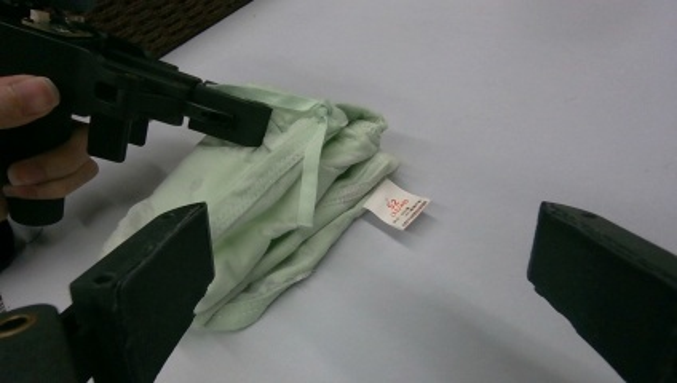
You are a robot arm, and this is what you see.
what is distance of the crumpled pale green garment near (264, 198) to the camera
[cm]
Relative to the camera, the crumpled pale green garment near (264, 198) sits at a depth of 14.9 cm.
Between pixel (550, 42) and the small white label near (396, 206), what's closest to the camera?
Comparing how far pixel (550, 42) and the small white label near (396, 206) are from the camera, the nearer is the small white label near (396, 206).
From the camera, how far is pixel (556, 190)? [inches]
Seen from the camera, pixel (556, 190) lies at a depth of 6.0 in.
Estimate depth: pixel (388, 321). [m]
Pixel (388, 321) appears at a camera distance of 0.134 m.
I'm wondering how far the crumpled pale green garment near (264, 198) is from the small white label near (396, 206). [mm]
From the small white label near (396, 206) to the crumpled pale green garment near (264, 198) it is 60 mm.
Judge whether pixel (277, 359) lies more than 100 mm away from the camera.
Yes
